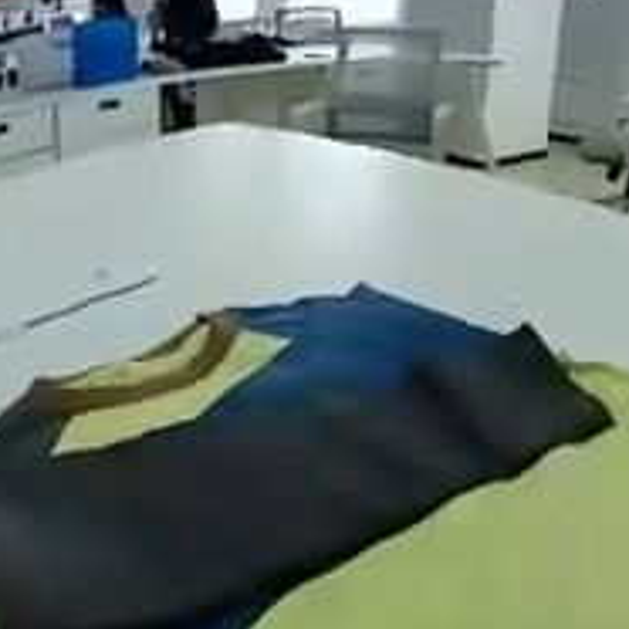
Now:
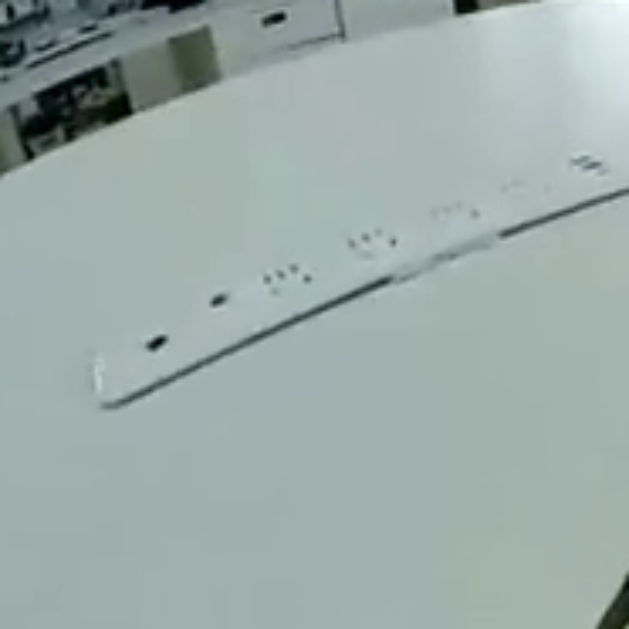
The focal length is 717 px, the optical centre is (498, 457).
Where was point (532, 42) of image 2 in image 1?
[146, 174]
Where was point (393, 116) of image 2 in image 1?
[13, 243]
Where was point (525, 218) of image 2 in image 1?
[46, 316]
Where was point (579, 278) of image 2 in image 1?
[53, 351]
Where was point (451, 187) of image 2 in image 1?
[18, 297]
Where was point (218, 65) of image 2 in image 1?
out of view
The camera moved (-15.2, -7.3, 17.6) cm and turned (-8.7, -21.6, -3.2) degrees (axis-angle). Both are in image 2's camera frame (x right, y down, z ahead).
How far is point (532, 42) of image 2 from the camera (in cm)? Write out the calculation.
Same point in image 1: (146, 174)
Lens distortion: too large to triangulate
Depth by eye ≈ 64.2 cm
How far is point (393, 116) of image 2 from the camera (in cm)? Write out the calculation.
Same point in image 1: (13, 243)
Lens distortion: too large to triangulate
Depth by eye ≈ 48.2 cm
